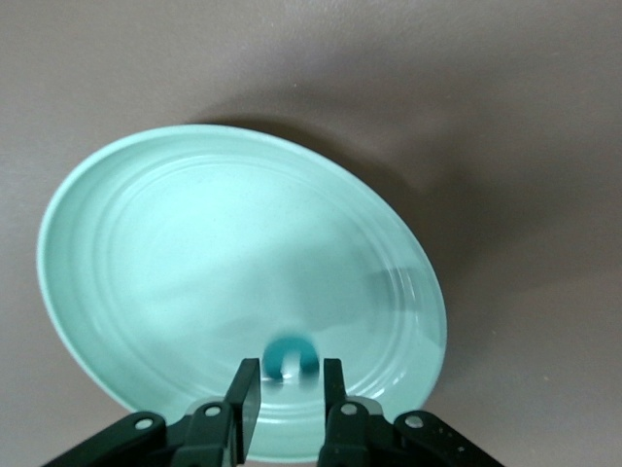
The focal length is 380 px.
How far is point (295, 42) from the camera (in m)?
0.141
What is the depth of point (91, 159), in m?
0.152
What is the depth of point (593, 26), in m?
0.126
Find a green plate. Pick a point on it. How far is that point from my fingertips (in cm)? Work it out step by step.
Where the fingertips would meet: pixel (290, 380), depth: about 16.4 cm
Green plate: pixel (195, 264), depth: about 18.7 cm
Ahead = object depth - fingertip depth = 18.7 - 16.4 = 2.3 cm
Right of the fingertips: about -4.8 cm
Down from the fingertips: about -4.9 cm
Total distance = sqrt(ahead^2 + right^2 + down^2) = sqrt(2.3^2 + (-4.8)^2 + (-4.9)^2) = 7.2 cm
